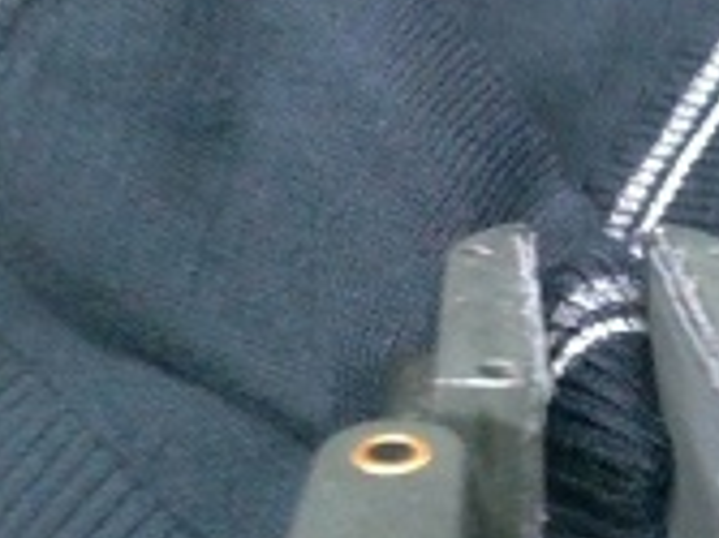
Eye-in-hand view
At what distance from the camera does pixel [561, 88] appear? Report lengths in millimetres. Roughly is fine.
Answer: 138 mm
Checking: how far is pixel [329, 230] from my camera right now? Report lengths in millimetres. Roughly is fine.
Answer: 125 mm
From the camera's viewpoint, is pixel [686, 251] closer in than pixel [247, 170]?
Answer: yes
Which is closest to the camera between pixel [630, 466] and pixel [325, 96]?
Answer: pixel [630, 466]
